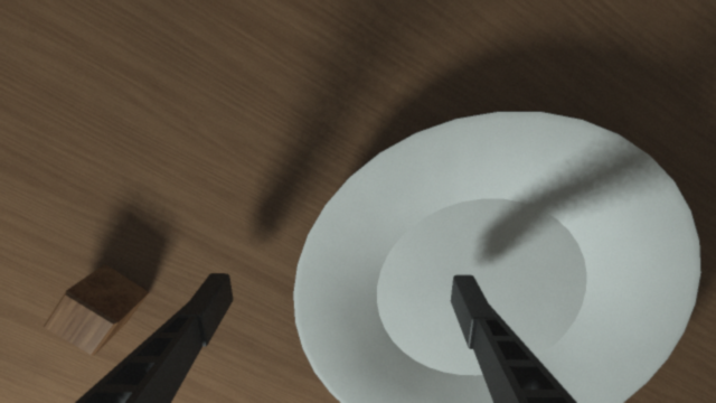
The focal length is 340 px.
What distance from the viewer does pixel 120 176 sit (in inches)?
6.50

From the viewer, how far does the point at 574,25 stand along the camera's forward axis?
0.451 ft

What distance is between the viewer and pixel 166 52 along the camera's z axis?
146mm

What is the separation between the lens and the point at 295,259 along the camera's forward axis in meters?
0.177

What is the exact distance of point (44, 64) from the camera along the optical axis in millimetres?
149

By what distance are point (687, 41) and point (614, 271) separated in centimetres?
10.2

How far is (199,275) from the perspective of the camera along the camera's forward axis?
18.2 cm

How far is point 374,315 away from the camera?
0.181m

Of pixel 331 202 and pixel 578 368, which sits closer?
pixel 331 202

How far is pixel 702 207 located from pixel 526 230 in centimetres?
8.2

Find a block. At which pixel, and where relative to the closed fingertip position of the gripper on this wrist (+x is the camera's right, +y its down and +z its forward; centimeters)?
(95,309), offset (-11.5, 0.9, -0.3)

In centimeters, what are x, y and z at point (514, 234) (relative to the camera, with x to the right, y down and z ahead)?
(7.5, 1.6, 16.4)

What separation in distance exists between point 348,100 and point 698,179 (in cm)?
16.4

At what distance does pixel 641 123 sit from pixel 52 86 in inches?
10.28

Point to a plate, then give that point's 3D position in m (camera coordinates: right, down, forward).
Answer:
(527, 241), at (0.082, 0.019, 0.165)

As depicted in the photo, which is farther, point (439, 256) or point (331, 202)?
point (439, 256)

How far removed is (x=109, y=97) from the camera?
15.3 cm

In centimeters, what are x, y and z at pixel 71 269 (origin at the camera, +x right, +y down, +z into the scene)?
(-15.4, 3.6, 18.4)
